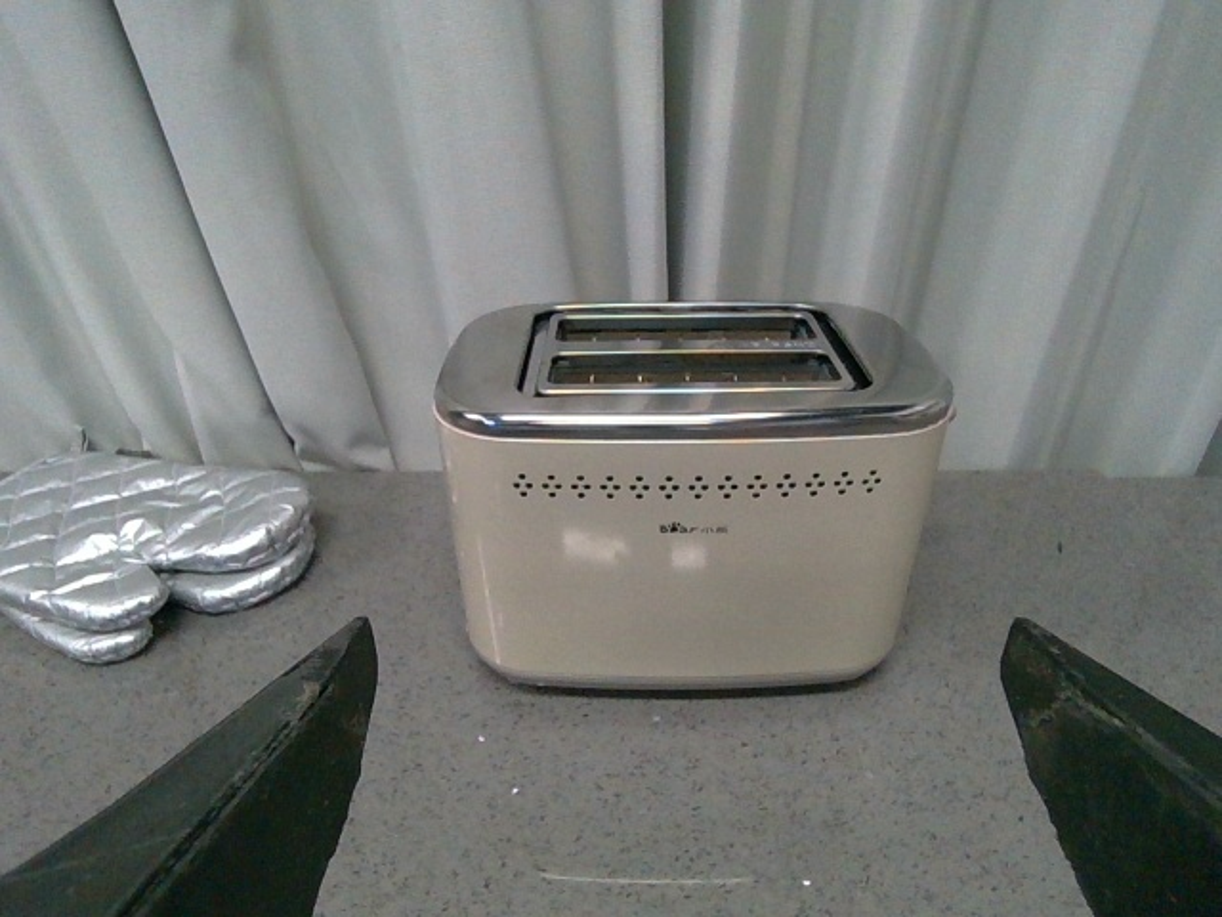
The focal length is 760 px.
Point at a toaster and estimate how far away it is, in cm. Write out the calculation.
Location: (690, 486)
Opposite edges: (449, 495), (928, 495)
Apparent size = 928 - 449 = 479 px
Actual size ≈ 22.9 cm
Depth = focal length · actual size / apparent size = 760 · 22.9 / 479 = 36.3 cm
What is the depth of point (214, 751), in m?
0.07
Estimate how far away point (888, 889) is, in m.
0.34
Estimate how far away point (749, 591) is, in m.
0.38
